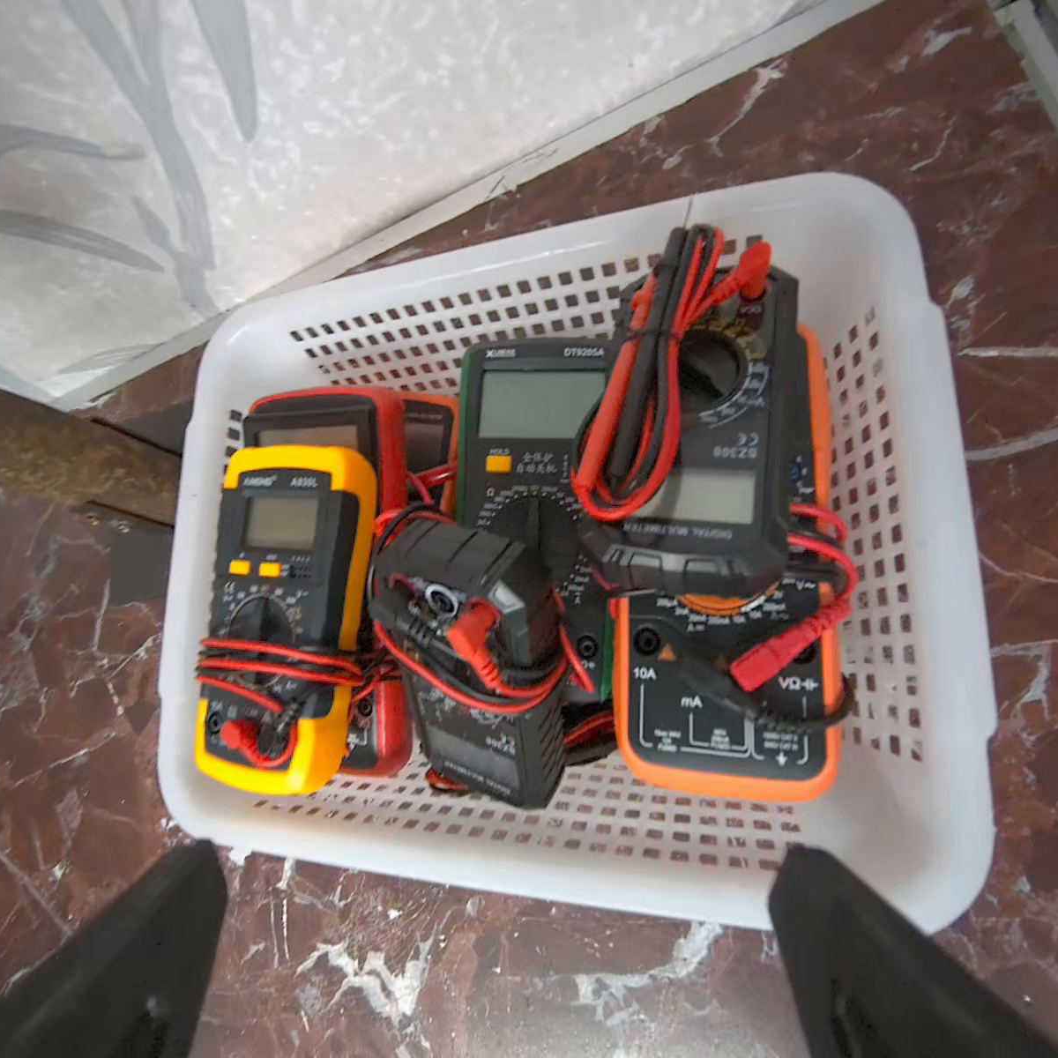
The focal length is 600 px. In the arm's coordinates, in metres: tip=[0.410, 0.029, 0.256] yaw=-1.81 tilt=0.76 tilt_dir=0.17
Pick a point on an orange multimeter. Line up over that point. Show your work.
Orange multimeter: at (716, 740)
Spot straight below the gripper: (626, 760)
Gap right in the picture ≈ 0.032 m
Gap up in the picture ≈ 0.008 m
Picture right, in the arm's axes = (cos(yaw), sin(yaw)) = (cos(-1.81), sin(-1.81)) = (-0.237, -0.972)
Picture up, in the arm's axes = (-sin(yaw), cos(yaw)) = (0.972, -0.237)
Move = gap right * picture right + gap up * picture up = 0.032 * (-0.237, -0.972) + 0.008 * (0.972, -0.237) = (0.000, -0.033) m
New position = tip + move = (0.410, 0.029) + (0.000, -0.033) = (0.410, -0.004) m
Distance to move = sqrt(0.000^2 + (-0.033)^2) = 0.033 m
Lined up before moving (within 0.02 m)? 0.033 >= 0.02, so no
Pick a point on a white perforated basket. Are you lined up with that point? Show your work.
White perforated basket: at (633, 846)
Spot straight below the gripper: (626, 760)
Gap right in the picture ≈ -0.002 m
Gap up in the picture ≈ -0.033 m
Picture right, in the arm's axes = (cos(yaw), sin(yaw)) = (cos(-1.81), sin(-1.81)) = (-0.237, -0.972)
Picture up, in the arm's axes = (-sin(yaw), cos(yaw)) = (0.972, -0.237)
Move = gap right * picture right + gap up * picture up = -0.002 * (-0.237, -0.972) + (-0.033) * (0.972, -0.237) = (-0.032, 0.010) m
New position = tip + move = (0.410, 0.029) + (-0.032, 0.010) = (0.378, 0.039) m
Distance to move = sqrt((-0.032)^2 + 0.010^2) = 0.034 m
Lined up (within 0.02 m)? 0.034 >= 0.02, so no
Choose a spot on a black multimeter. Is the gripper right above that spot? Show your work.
Black multimeter: at (704, 541)
Spot straight below the gripper: (626, 760)
Gap right in the picture ≈ 0.033 m
Gap up in the picture ≈ 0.067 m
Picture right, in the arm's axes = (cos(yaw), sin(yaw)) = (cos(-1.81), sin(-1.81)) = (-0.237, -0.972)
Picture up, in the arm's axes = (-sin(yaw), cos(yaw)) = (0.972, -0.237)
Move = gap right * picture right + gap up * picture up = 0.033 * (-0.237, -0.972) + 0.067 * (0.972, -0.237) = (0.057, -0.048) m
New position = tip + move = (0.410, 0.029) + (0.057, -0.048) = (0.467, -0.019) m
Distance to move = sqrt(0.057^2 + (-0.048)^2) = 0.075 m
Lined up (within 0.02 m)? 0.075 >= 0.02, so no
